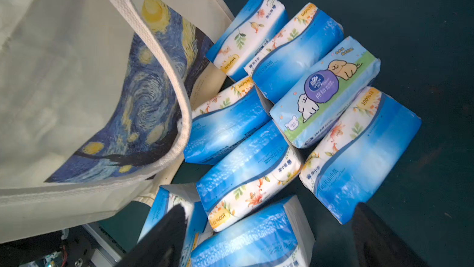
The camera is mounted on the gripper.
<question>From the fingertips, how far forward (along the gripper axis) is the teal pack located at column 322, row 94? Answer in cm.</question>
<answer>It's 16.4 centimeters.</answer>
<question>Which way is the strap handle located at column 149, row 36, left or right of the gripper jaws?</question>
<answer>Left, as far as I can tell.</answer>
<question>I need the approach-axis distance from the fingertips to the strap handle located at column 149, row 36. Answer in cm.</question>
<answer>About 13.2 centimeters, forward only.</answer>
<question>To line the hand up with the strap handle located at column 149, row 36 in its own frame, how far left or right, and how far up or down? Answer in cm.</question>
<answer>Shift 10.8 centimeters left and 5.6 centimeters up.</answer>
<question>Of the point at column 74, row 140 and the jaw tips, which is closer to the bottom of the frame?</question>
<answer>The jaw tips are nearer the bottom of the frame than the point at column 74, row 140.</answer>
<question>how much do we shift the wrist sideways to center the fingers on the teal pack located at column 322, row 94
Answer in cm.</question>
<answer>Just about 7.0 centimeters right.</answer>
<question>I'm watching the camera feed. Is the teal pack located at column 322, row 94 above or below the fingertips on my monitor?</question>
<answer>In the image, the teal pack located at column 322, row 94 is above the fingertips.</answer>
